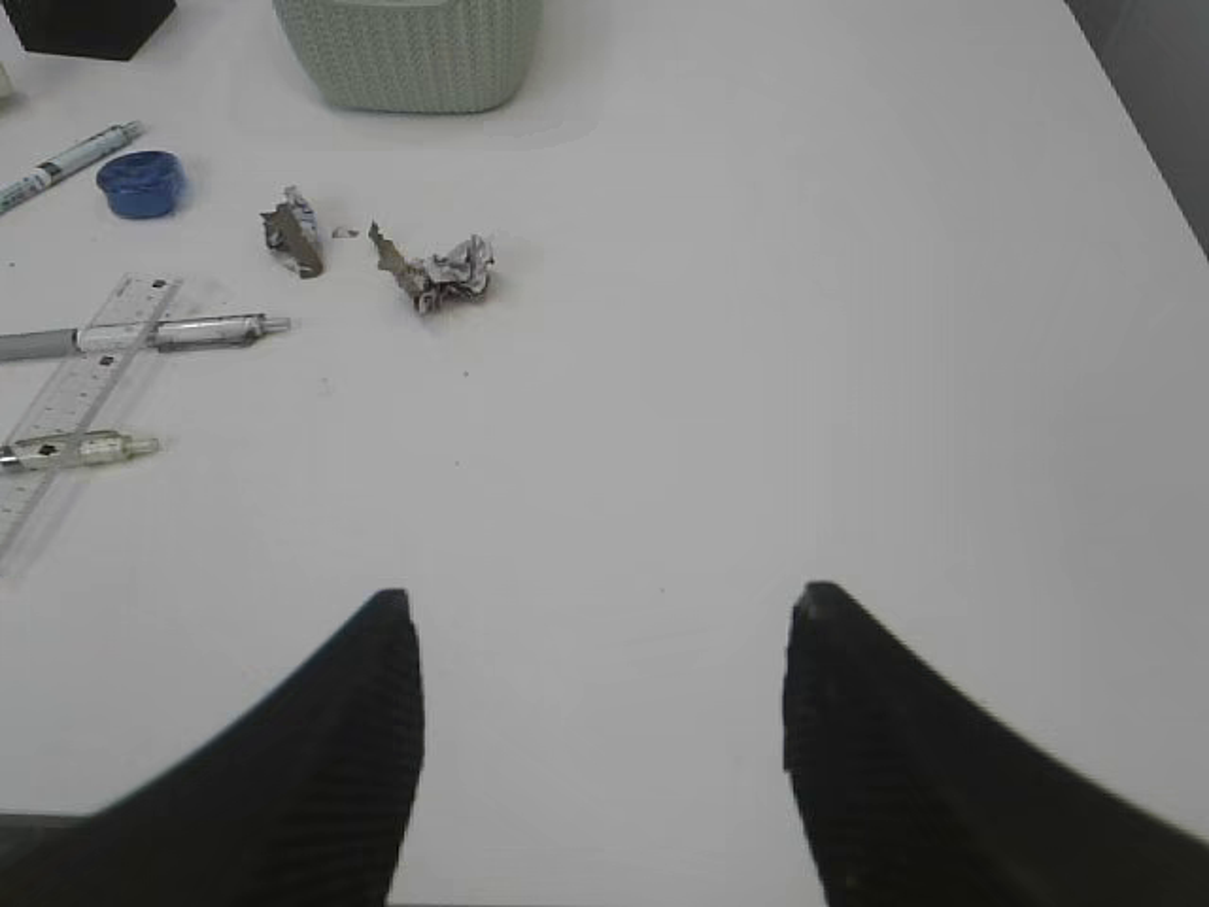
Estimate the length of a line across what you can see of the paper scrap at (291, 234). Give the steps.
Physical size ≈ 2.7 cm
Opposite edges: (265, 238), (319, 230)
Size in pixels = √((319 − 265)² + (238 − 230)²) = 55 px
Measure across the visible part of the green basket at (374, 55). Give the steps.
Physical size ≈ 13.1 cm
Opposite edges: (299, 56), (531, 56)
Size in pixels = 531 − 299 = 232 px
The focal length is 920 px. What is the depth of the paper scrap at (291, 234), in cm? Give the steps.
Depth = focal length × physical size / size in pixels = 920 × 2.7 / 55 = 45.2 cm
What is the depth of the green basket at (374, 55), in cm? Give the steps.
Depth = focal length × physical size / size in pixels = 920 × 13.1 / 232 = 51.9 cm
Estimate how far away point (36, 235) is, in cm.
49.2
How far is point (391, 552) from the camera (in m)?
0.38
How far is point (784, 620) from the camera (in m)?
0.37
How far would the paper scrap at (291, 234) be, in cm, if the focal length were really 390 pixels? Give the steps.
Depth = focal length × physical size / size in pixels = 390 × 2.7 / 55 = 19.1 cm
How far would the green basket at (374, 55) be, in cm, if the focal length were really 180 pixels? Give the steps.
Depth = focal length × physical size / size in pixels = 180 × 13.1 / 232 = 10.2 cm
